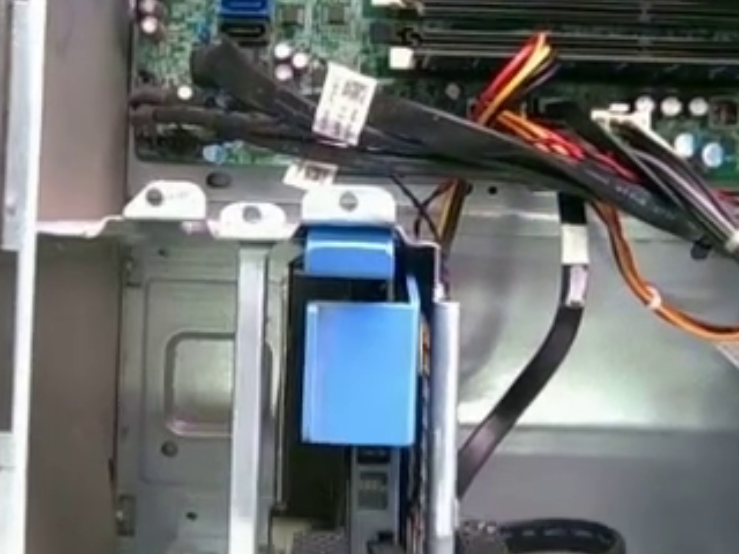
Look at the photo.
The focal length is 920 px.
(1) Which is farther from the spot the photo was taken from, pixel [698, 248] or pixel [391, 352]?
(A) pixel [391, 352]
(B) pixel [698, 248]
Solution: B
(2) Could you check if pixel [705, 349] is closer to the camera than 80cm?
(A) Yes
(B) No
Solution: A
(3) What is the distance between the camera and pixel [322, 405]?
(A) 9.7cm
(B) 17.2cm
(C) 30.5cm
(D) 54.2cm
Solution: B
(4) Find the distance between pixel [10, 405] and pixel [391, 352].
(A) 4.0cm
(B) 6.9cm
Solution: B
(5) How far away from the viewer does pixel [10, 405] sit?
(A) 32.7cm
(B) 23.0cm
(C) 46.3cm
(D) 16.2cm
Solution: D
